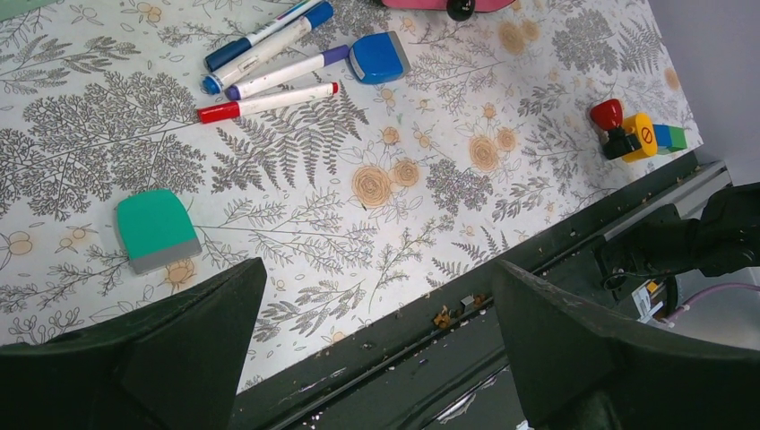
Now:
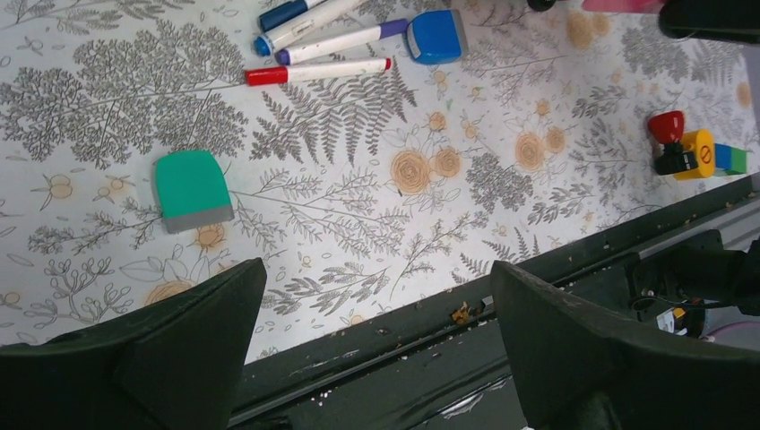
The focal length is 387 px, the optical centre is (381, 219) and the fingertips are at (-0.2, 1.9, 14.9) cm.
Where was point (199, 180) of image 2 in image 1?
[162, 219]
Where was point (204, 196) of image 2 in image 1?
[169, 234]
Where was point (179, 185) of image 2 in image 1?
[142, 226]
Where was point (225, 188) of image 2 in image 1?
[190, 223]
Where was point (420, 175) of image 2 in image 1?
[381, 187]
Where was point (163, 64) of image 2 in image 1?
[115, 112]
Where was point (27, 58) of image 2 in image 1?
out of view
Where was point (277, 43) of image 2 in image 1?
[225, 80]
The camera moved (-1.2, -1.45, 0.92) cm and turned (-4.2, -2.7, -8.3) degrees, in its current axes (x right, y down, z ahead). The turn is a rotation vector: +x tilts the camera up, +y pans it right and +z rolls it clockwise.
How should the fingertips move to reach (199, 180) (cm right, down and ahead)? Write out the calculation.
Same point in image 1: (162, 219)
Lens distortion: small
Without the rotation = (162, 219) rotated by (4.2, 2.7, 8.3) degrees = (189, 161)
Parallax in y = 161 - 180 = -19 px
Pixels from centre = 161 - 219 = -58 px
Depth = (focal length * move down - pixels from centre * move ahead) / parallax = (387 * (-1.45) - (-58) * 0.92) / (-19) = (-561.15 - (-53.36)) / (-19) = -507.79 / (-19) = 26.7 cm
Right of the camera = (x - centre x) * depth / focal length = (199 - 381) * 26.7 / 387 = -12.6 cm
Down from the camera = (y - centre y) * depth / focal length = (180 - 219) * 26.7 / 387 = -2.7 cm
Offset = (right, down, depth) - fingertips = (-12.6, -2.7, 26.7) - (-0.2, 1.9, 14.9) = (-12.4, -4.6, 11.8) cm
Is that point where the fingertips would close? no
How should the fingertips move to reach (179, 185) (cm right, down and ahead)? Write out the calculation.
Same point in image 1: (142, 226)
Lens distortion: small
Without the rotation = (142, 226) rotated by (4.2, 2.7, 8.3) degrees = (169, 165)
Parallax in y = 165 - 185 = -20 px
Pixels from centre = 165 - 219 = -54 px
Depth = (focal length * move down - pixels from centre * move ahead) / parallax = (387 * (-1.45) - (-54) * 0.92) / (-20) = (-561.15 - (-49.68)) / (-20) = -511.47 / (-20) = 25.6 cm
Right of the camera = (x - centre x) * depth / focal length = (179 - 381) * 25.6 / 387 = -13.4 cm
Down from the camera = (y - centre y) * depth / focal length = (185 - 219) * 25.6 / 387 = -2.2 cm
Offset = (right, down, depth) - fingertips = (-13.4, -2.2, 25.6) - (-0.2, 1.9, 14.9) = (-13.2, -4.1, 10.7) cm
Is that point where the fingertips would close? no
